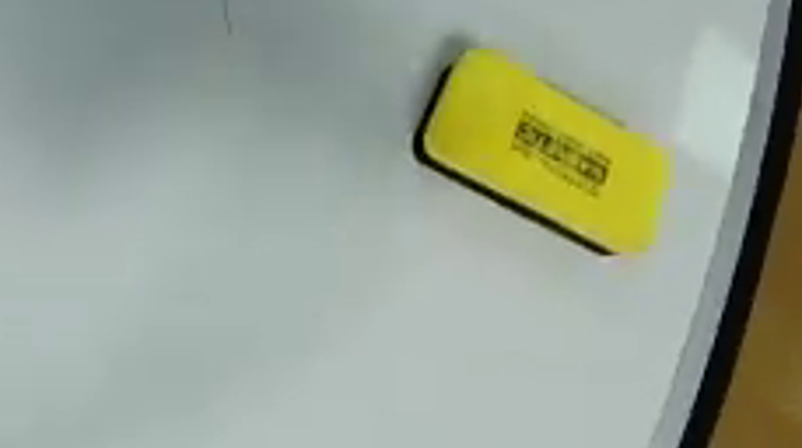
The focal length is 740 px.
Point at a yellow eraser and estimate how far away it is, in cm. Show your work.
Location: (520, 141)
Opposite edges: (522, 212), (576, 103)
Apparent span = √((576 − 522)² + (212 − 103)²) = 122 px
Actual span ≈ 5.2 cm
Depth = focal length × actual span / apparent span = 740 × 5.2 / 122 = 31.5 cm
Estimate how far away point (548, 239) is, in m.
0.32
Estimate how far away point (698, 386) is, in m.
0.33
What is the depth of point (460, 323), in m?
0.30
